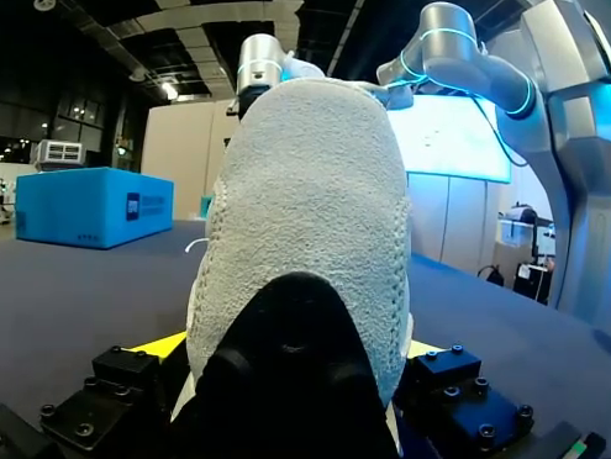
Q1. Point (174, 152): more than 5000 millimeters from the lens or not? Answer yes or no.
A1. No

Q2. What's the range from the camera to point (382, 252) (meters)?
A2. Around 0.064 meters

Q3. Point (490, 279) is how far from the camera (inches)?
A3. Around 82.7 inches

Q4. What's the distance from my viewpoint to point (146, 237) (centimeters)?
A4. Around 50.9 centimeters

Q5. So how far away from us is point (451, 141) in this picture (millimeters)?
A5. Around 1669 millimeters

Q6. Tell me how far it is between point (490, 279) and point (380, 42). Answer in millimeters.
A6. Around 4336 millimeters

